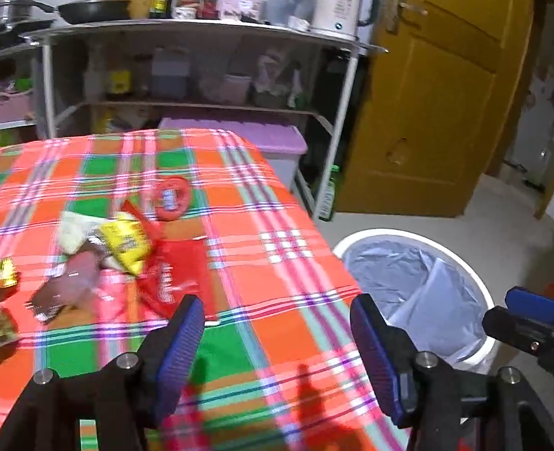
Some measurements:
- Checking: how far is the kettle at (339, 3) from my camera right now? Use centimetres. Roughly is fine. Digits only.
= 73
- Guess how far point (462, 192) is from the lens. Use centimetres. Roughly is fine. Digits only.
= 143
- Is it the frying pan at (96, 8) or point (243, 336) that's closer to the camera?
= point (243, 336)
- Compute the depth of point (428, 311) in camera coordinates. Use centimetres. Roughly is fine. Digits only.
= 43
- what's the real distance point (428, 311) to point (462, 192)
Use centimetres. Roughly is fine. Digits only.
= 129
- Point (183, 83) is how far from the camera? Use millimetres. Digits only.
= 1077
